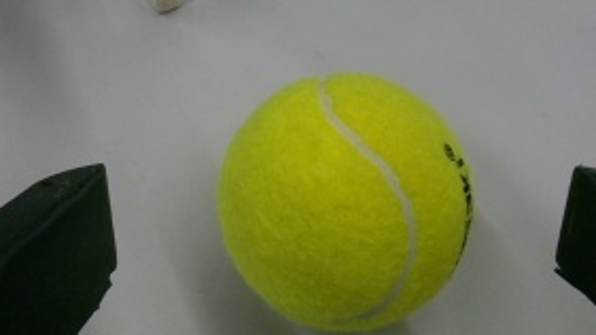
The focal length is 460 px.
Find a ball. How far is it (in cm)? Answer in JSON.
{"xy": [346, 202], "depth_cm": 9.2}
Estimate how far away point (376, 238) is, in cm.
9.2
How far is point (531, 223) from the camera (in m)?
0.154
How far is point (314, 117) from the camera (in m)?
0.101
